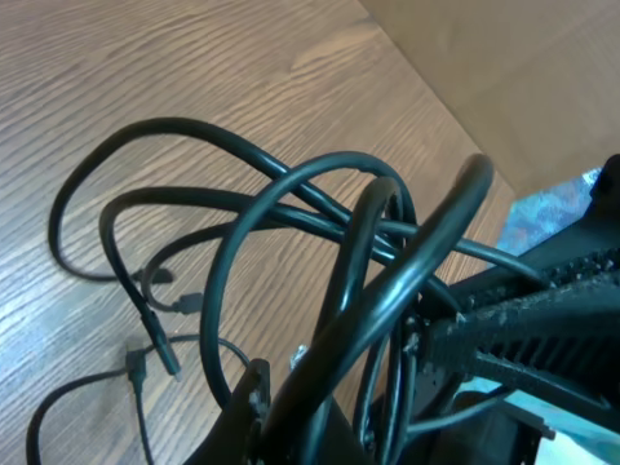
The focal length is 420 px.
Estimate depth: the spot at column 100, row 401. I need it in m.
0.33
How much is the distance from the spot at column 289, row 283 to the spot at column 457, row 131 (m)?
0.48
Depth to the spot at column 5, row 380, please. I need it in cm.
30
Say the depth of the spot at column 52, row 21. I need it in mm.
407
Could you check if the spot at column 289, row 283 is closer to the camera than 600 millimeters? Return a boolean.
true
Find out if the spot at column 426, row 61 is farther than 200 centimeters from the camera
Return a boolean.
false
